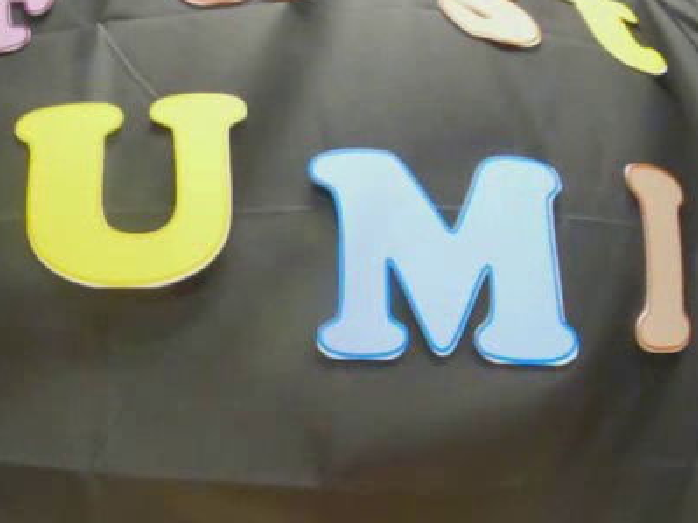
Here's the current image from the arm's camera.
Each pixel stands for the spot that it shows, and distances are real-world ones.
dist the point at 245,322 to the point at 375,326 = 0.18 m
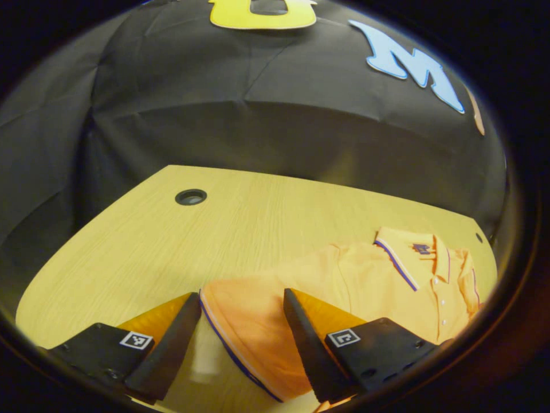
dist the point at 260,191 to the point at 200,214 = 0.12 m
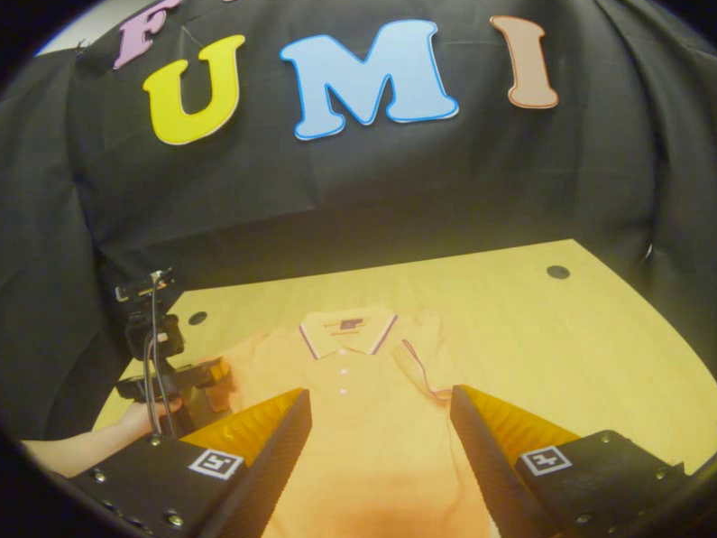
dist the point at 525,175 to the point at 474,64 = 0.33 m
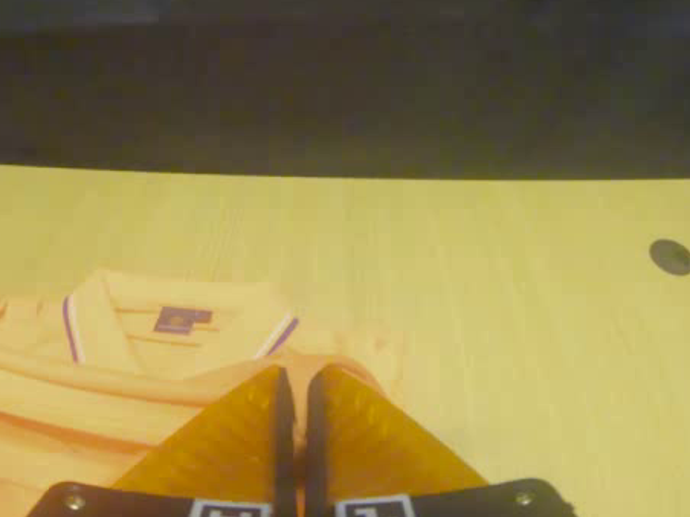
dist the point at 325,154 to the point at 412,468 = 0.43 m
